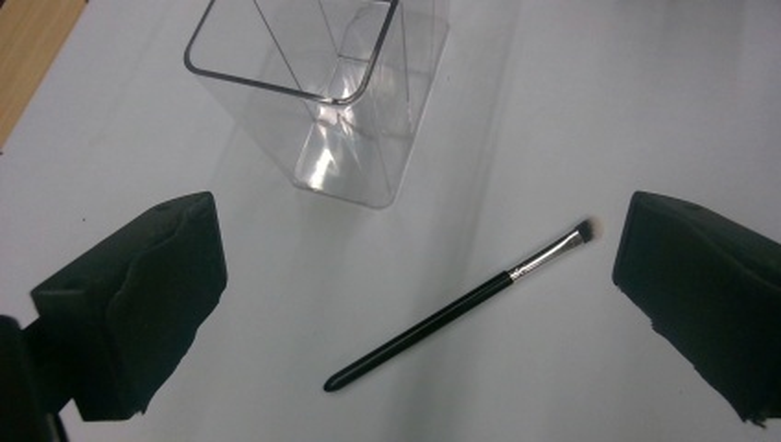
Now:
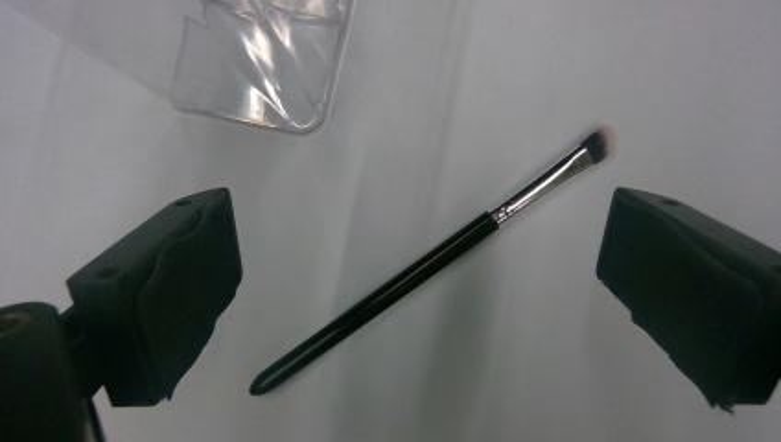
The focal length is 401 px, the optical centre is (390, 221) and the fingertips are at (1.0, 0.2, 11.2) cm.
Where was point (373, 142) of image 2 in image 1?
[426, 218]
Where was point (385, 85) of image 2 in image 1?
[438, 179]
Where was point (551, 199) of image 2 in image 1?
[553, 265]
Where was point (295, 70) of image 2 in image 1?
[381, 164]
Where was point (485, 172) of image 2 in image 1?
[504, 242]
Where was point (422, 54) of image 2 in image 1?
[464, 160]
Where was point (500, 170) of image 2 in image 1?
[516, 242]
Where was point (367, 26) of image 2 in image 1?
[428, 140]
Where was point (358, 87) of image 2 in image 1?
[419, 180]
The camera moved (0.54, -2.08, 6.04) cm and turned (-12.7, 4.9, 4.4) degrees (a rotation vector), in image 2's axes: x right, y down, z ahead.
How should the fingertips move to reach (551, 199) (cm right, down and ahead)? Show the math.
In image 1: (553, 265)
Lens distortion: small
With the camera's turn undone = (553, 265) rotated by (12.7, -4.9, -4.4) degrees = (514, 165)
Shift in x = 514 - 551 = -37 px
Pixels from centre = 514 - 390 = 124 px
Depth = (focal length · move right - pixels from centre · move ahead) / shift = (401 · 0.54 - 124 · 6.04) / (-37) = (216.54 - 748.96) / (-37) = -532.42 / (-37) = 14.4 cm
Right of the camera = (x - centre x) · depth / focal length = (551 - 390) · 14.4 / 401 = 5.8 cm
Down from the camera = (y - centre y) · depth / focal length = (199 - 221) · 14.4 / 401 = -0.8 cm
Offset = (right, down, depth) - fingertips = (5.8, -0.8, 14.4) - (1.0, 0.2, 11.2) = (4.8, -1.0, 3.2) cm
Between the fingers? no
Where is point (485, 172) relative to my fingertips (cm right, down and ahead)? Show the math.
In image 1: (504, 242)
Lens distortion: small
With the camera's turn undone = (504, 242) rotated by (12.7, -4.9, -4.4) degrees = (467, 145)
Shift in y = 145 - 172 = -27 px
Pixels from centre = 145 - 221 = -76 px
Depth = (focal length · move down - pixels from centre · move ahead) / shift = (401 · (-2.08) - (-76) · 6.04) / (-27) = (-834.08 - (-459.04)) / (-27) = -375.04 / (-27) = 13.9 cm
Right of the camera = (x - centre x) · depth / focal length = (485 - 390) · 13.9 / 401 = 3.3 cm
Down from the camera = (y - centre y) · depth / focal length = (172 - 221) · 13.9 / 401 = -1.7 cm
Offset = (right, down, depth) - fingertips = (3.3, -1.7, 13.9) - (1.0, 0.2, 11.2) = (2.3, -1.9, 2.7) cm
Between the fingers? no
